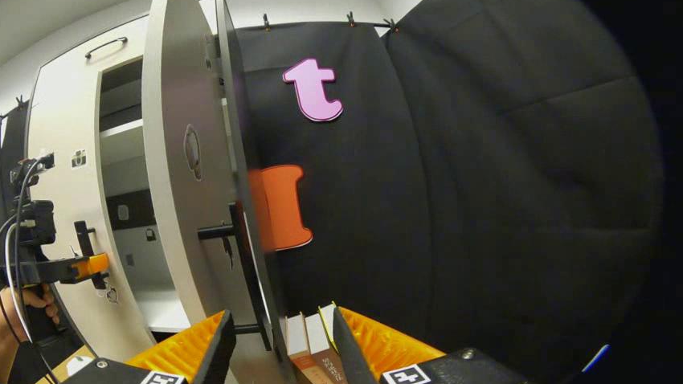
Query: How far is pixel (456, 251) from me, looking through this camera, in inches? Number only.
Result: 33.9
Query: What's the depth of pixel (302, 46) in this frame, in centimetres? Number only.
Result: 81.2
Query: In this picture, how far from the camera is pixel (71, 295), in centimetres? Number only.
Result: 27.3
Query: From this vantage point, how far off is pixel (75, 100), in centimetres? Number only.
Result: 26.4
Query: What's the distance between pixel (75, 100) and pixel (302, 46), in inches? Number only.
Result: 30.9
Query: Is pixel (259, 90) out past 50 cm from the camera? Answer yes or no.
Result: yes
